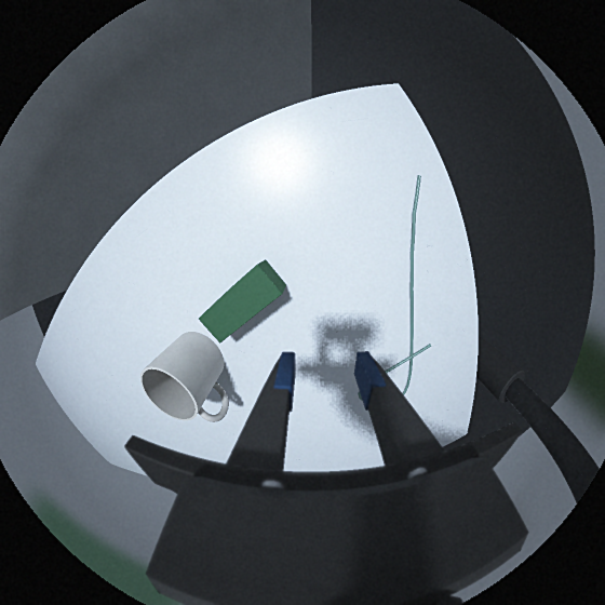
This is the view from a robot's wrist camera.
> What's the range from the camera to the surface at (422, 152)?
Approximately 7.3 in
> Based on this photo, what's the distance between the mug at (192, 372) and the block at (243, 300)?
Approximately 4.1 in
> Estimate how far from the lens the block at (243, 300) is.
Approximately 8.3 in
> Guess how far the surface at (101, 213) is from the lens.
Approximately 19.6 in
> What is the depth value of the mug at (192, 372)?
Approximately 8.2 in
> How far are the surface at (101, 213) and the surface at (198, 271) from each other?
Approximately 29.8 in
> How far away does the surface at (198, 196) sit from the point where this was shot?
Approximately 8.5 in
